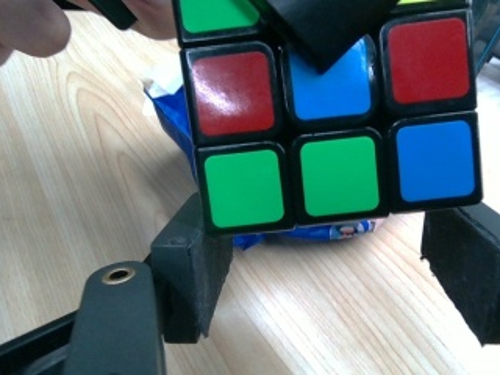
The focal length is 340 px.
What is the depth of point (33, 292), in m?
0.145
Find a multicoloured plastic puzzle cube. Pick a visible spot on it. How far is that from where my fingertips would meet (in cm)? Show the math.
Where the fingertips would meet: at (327, 207), depth ≈ 11.2 cm
Multicoloured plastic puzzle cube: at (344, 144), depth ≈ 6.5 cm
Forward = object depth - fingertip depth = 6.5 - 11.2 = -4.7 cm
Right of the fingertips ≈ 0.0 cm
Down from the fingertips ≈ -1.5 cm
Straight-line distance = √(forward² + right² + down²) = √((-4.7)² + 0.0² + (-1.5)²) = 4.9 cm
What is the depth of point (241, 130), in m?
0.066
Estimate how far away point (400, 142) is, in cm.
6.5
